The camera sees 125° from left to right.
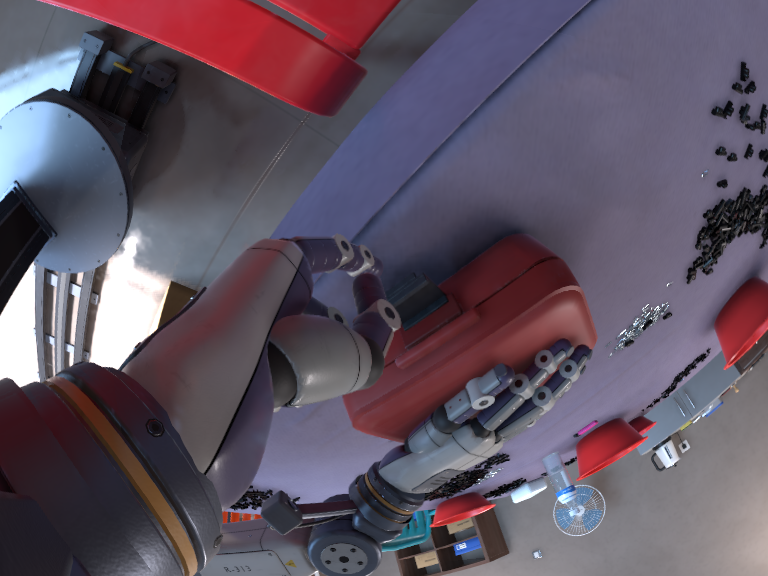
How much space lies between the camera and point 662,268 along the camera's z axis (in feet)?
1.164

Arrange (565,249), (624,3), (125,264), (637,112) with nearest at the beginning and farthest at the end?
(624,3)
(637,112)
(565,249)
(125,264)

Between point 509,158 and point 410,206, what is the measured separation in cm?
7.3

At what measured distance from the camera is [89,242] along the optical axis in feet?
2.045

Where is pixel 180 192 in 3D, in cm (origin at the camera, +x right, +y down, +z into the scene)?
(-58.5, -27.5, 86.9)

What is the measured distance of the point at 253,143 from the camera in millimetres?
838

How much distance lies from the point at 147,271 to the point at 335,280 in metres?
1.084

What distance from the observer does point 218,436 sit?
6.5cm

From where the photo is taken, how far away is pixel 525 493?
123.0 centimetres

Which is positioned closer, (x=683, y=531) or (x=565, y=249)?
(x=565, y=249)

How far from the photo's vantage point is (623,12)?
14.1 centimetres

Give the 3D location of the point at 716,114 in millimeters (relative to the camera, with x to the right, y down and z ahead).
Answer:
(317, -165, 197)

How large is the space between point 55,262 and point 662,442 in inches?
132.65

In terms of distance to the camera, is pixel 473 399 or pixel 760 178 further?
pixel 760 178

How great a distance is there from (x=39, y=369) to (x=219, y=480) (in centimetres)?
200.8

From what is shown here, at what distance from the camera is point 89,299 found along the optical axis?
96.4 centimetres

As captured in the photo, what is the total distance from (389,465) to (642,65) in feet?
1.220

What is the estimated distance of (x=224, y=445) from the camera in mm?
66

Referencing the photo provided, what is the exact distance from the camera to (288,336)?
97mm

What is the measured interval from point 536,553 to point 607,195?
3585 millimetres

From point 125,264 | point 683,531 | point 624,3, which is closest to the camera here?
point 624,3

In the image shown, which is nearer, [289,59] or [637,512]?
[289,59]

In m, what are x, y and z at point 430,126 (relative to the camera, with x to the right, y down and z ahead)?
(0.031, -0.106, 0.213)
